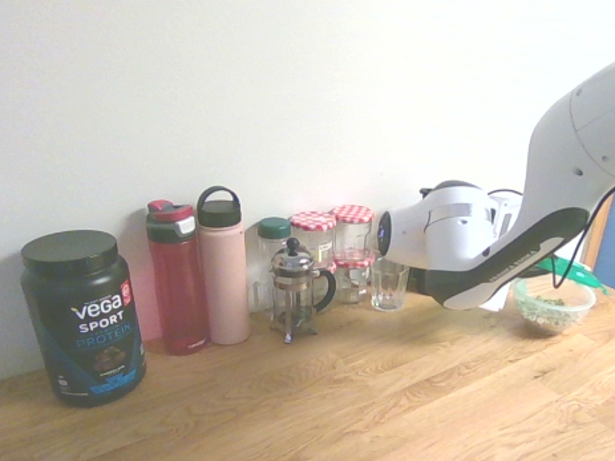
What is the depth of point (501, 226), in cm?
84.9
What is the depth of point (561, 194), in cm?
53.9
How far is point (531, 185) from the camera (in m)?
0.560
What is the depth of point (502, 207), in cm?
83.0
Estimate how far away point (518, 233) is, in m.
0.588
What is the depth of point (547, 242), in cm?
57.8
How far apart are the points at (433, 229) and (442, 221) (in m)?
0.019
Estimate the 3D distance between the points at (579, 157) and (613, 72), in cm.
7.9
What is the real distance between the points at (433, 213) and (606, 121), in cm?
28.9
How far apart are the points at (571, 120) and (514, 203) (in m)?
0.342
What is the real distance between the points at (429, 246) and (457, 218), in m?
0.057
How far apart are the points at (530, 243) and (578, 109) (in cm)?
14.9
